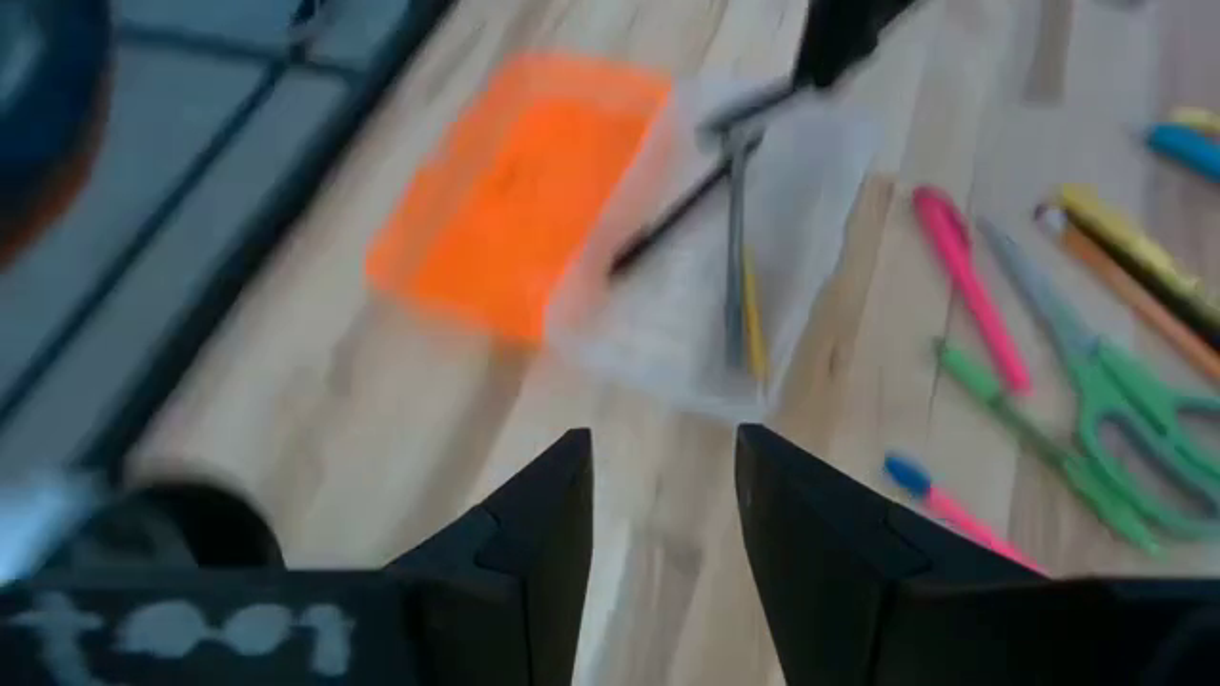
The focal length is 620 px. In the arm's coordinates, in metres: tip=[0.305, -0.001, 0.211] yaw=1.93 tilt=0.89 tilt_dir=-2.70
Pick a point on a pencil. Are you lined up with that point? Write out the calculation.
Pencil: at (1077, 244)
Going straight down, the gripper lands at: (686, 619)
Gap right in the picture ≈ 0.236 m
Gap up in the picture ≈ 0.191 m
Picture right, in the arm's axes = (cos(yaw), sin(yaw)) = (cos(1.93), sin(1.93)) = (-0.352, 0.936)
Picture up, in the arm's axes = (-sin(yaw), cos(yaw)) = (-0.936, -0.352)
Move = gap right × picture right + gap up × picture up = 0.236 × (-0.352, 0.936) + 0.191 × (-0.936, -0.352) = (-0.262, 0.154) m
New position = tip + move = (0.305, -0.001) + (-0.262, 0.154) = (0.043, 0.153) m
Length of the move = √((-0.262)² + 0.154²) = 0.304 m
Lined up (within 0.02 m)? 0.304 ≥ 0.02, so no
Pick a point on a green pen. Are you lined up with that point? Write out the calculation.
Green pen: at (1116, 513)
Going straight down, the gripper lands at: (686, 619)
Gap right in the picture ≈ 0.201 m
Gap up in the picture ≈ 0.039 m
Picture right, in the arm's axes = (cos(yaw), sin(yaw)) = (cos(1.93), sin(1.93)) = (-0.352, 0.936)
Picture up, in the arm's axes = (-sin(yaw), cos(yaw)) = (-0.936, -0.352)
Move = gap right × picture right + gap up × picture up = 0.201 × (-0.352, 0.936) + 0.039 × (-0.936, -0.352) = (-0.107, 0.174) m
New position = tip + move = (0.305, -0.001) + (-0.107, 0.174) = (0.198, 0.173) m
Length of the move = √((-0.107)² + 0.174²) = 0.204 m
Lined up (within 0.02 m)? 0.204 ≥ 0.02, so no
